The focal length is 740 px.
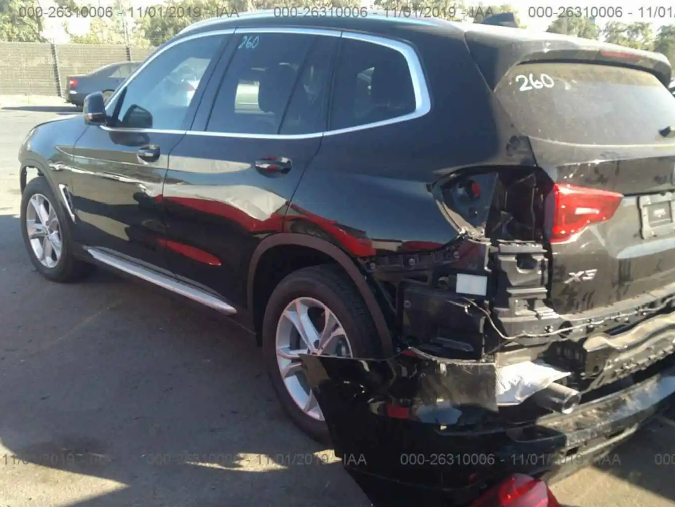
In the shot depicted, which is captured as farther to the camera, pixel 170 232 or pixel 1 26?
pixel 1 26

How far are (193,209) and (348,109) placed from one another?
1.20 metres

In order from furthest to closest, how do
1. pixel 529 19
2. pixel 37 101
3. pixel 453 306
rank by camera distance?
1. pixel 37 101
2. pixel 529 19
3. pixel 453 306

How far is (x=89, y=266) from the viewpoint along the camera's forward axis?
6.18 meters

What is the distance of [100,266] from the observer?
539 cm

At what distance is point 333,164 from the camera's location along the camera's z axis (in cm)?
339

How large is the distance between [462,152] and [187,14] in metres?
21.6

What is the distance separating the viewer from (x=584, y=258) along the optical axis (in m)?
2.84

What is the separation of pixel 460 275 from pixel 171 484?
1.67 meters

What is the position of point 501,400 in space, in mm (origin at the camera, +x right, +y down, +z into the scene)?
(649, 582, 2860)

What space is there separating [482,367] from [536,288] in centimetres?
37

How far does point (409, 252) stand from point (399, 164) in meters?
0.39

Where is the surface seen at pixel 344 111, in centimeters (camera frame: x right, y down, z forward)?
(4, -67, 351)

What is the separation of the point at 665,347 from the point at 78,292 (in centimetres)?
440

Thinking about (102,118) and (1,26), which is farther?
(1,26)

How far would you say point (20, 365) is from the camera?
15.2ft

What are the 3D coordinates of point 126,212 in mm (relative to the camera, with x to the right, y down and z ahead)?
(-1359, -264, 4892)

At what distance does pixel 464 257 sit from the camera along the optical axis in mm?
2756

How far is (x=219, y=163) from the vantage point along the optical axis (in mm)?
4018

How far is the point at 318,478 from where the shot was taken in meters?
3.41

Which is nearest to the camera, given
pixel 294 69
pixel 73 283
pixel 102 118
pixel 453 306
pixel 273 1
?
pixel 453 306

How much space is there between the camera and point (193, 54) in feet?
15.3

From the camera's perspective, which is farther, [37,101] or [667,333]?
[37,101]
